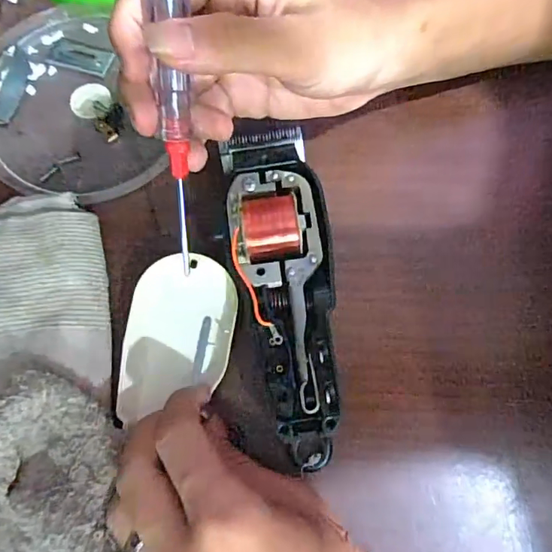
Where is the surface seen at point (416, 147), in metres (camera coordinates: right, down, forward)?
(0.084, -0.077, 0.286)

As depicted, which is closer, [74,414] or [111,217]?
[74,414]

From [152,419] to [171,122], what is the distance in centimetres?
12.9

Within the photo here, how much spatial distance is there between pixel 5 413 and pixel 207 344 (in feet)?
0.31

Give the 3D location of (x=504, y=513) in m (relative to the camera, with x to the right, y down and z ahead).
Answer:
(0.110, 0.114, 0.224)

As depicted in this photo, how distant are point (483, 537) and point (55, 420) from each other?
0.21m

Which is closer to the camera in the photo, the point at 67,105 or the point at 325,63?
the point at 325,63

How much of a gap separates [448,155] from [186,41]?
0.571 feet

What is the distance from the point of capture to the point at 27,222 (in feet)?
0.82

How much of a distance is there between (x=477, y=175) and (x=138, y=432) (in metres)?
0.23

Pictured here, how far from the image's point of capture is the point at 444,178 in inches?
10.99

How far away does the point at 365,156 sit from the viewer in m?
0.28

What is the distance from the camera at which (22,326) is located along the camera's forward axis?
23.9 cm

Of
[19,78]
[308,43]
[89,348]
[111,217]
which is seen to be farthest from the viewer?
[19,78]

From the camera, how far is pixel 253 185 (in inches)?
9.53

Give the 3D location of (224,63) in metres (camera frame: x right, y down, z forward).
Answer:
(-0.019, -0.080, 0.181)

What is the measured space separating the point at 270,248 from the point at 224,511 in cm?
11.9

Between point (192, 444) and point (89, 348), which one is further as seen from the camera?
point (89, 348)

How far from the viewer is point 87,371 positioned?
0.784 ft

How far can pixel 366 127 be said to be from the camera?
0.29 m

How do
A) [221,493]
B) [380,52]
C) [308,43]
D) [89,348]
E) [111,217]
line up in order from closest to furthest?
[221,493], [308,43], [380,52], [89,348], [111,217]

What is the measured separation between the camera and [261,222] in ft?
0.80

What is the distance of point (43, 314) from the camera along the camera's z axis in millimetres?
241
